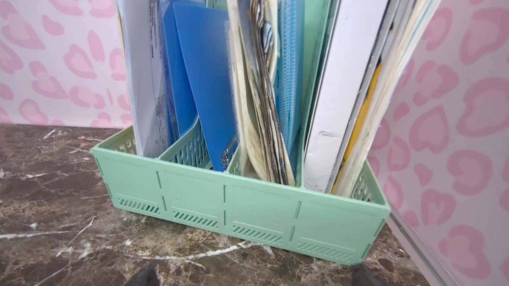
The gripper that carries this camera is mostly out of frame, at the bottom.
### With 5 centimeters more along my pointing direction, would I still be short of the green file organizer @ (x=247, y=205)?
Yes.

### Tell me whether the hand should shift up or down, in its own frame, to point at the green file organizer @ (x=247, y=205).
Down.

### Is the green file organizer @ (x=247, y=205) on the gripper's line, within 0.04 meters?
No.

